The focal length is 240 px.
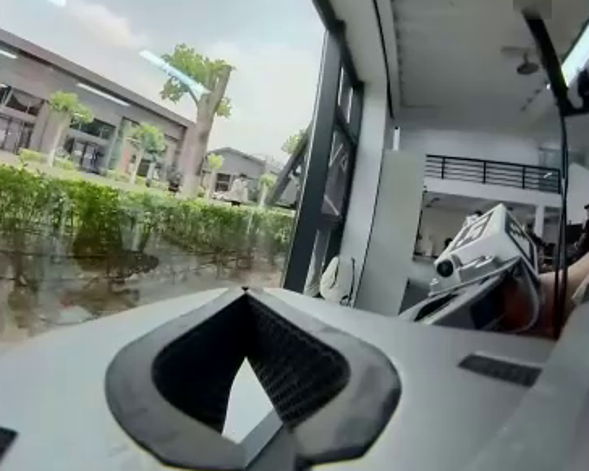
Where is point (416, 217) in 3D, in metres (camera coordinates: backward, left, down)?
(-1.999, -1.004, -0.113)

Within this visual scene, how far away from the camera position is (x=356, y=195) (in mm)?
2111

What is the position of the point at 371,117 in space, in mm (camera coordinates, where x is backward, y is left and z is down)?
(-2030, -728, -1017)

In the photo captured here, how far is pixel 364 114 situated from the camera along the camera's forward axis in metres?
2.05

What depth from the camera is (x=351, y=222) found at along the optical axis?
2.13m

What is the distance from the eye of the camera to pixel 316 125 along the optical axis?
133.3 cm

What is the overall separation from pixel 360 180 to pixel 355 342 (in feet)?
7.06

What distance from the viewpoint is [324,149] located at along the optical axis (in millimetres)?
1374

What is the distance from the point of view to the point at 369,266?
2.12 m

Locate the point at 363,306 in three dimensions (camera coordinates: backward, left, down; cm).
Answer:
(-215.0, -58.5, 60.9)

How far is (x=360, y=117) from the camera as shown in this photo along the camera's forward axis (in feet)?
6.72

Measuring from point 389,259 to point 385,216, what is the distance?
35.8 centimetres

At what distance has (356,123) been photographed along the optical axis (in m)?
2.02

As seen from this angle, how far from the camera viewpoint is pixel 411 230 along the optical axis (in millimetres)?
2013
